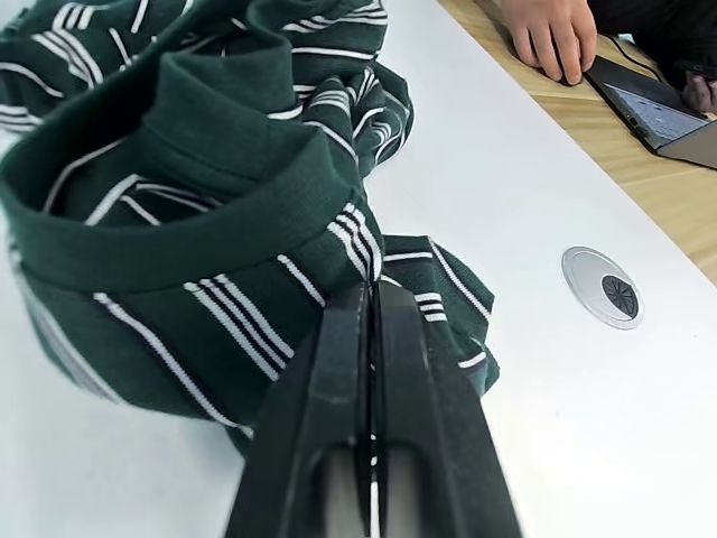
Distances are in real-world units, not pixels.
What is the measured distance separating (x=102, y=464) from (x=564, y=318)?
21.3cm

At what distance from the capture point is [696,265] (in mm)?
288

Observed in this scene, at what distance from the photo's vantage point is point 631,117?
41.7 centimetres

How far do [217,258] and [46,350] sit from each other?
0.06 metres

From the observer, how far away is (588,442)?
15.5 centimetres

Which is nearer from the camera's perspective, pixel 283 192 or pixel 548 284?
pixel 283 192

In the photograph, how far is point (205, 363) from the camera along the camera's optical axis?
0.309 ft

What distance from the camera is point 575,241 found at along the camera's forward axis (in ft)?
0.79

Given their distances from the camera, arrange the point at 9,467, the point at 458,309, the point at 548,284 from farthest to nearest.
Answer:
1. the point at 548,284
2. the point at 458,309
3. the point at 9,467

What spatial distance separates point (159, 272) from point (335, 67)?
0.14 m

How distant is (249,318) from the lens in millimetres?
93

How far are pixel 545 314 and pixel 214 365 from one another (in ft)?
0.57

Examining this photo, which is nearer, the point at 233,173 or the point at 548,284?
the point at 233,173

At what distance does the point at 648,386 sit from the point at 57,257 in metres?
0.27

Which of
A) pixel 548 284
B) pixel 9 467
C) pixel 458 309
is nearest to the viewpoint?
pixel 9 467

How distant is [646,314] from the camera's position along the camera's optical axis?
223mm

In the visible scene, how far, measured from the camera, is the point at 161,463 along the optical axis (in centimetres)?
9.6

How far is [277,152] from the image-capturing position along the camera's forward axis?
9.8cm

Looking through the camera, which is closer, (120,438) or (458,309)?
(120,438)

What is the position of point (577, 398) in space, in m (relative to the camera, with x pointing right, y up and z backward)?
(0.105, -0.056, -0.167)

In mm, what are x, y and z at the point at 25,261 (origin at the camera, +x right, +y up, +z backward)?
(-91, 6, -91)

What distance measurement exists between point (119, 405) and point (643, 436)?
0.23 meters

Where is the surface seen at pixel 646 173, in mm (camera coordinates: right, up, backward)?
(302, 118, -359)
